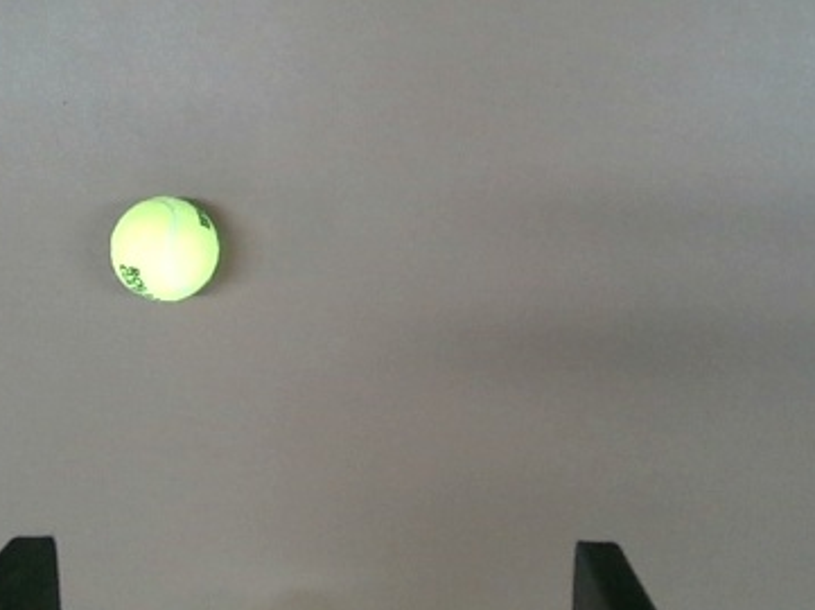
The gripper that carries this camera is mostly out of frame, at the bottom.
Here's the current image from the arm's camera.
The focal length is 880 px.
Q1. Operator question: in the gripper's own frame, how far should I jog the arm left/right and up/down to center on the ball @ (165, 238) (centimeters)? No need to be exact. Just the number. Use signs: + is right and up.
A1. (-12, 4)

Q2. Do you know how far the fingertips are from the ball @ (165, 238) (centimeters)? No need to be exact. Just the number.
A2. 41

